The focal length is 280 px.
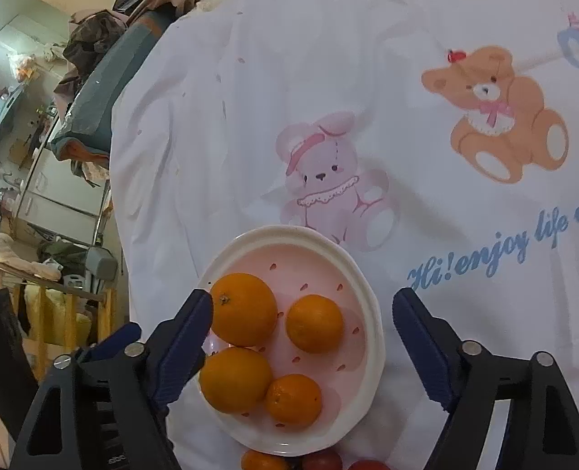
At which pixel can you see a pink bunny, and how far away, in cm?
(332, 180), 23.6 cm

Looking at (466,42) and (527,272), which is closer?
(527,272)

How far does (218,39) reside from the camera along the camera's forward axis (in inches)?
17.60

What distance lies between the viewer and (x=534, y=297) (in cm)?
12.0

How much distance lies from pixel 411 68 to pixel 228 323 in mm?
274

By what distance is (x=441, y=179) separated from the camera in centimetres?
17.3

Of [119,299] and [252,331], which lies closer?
[252,331]

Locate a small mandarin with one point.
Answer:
(265, 466)

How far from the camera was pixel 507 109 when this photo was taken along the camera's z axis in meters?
0.150

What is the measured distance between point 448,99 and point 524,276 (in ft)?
0.487

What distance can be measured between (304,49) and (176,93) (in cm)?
27.8

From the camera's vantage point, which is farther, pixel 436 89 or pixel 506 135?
pixel 436 89

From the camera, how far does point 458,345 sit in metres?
0.073

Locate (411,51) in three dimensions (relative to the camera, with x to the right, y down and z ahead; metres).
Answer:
(0.117, -0.177, 0.210)

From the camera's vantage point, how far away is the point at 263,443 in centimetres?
18.6

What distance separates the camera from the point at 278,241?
239 millimetres

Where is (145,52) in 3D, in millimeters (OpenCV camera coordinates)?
(-359, -435, 505)

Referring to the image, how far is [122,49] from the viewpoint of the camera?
450mm

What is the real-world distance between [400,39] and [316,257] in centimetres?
23.6
